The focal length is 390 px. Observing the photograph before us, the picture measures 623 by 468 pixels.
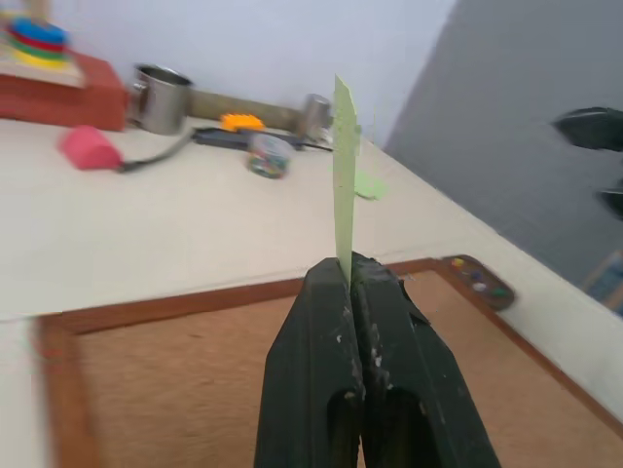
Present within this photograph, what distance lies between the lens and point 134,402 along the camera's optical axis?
20.7cm

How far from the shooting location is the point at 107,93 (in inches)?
17.67

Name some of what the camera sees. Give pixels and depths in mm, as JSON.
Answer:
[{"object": "tray", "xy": [474, 282], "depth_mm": 474}]

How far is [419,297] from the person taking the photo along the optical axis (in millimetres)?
399

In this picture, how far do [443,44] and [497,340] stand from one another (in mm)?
753

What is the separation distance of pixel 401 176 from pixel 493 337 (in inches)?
18.16

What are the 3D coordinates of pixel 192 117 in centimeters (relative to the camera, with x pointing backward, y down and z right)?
(-61.9, -19.3, -19.4)

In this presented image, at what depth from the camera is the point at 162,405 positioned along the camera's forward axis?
0.695ft

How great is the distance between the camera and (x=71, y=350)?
8.62 inches

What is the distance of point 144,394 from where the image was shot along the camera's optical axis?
8.40 inches

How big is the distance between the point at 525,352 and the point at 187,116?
1.868 feet

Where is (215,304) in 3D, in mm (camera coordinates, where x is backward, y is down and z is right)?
(-288, 52, -72)

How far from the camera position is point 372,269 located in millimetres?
82

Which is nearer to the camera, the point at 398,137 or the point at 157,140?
the point at 157,140

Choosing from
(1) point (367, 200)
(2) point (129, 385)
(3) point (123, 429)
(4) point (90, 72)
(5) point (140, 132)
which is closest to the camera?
(3) point (123, 429)

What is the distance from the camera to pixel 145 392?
214mm

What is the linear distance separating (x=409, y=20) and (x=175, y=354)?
2.754ft

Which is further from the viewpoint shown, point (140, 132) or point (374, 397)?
point (140, 132)
